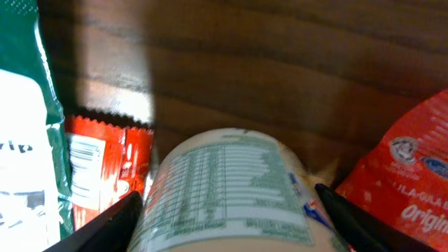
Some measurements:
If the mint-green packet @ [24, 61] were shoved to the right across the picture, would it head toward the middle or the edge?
the middle

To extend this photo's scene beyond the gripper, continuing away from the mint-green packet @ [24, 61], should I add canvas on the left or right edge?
right

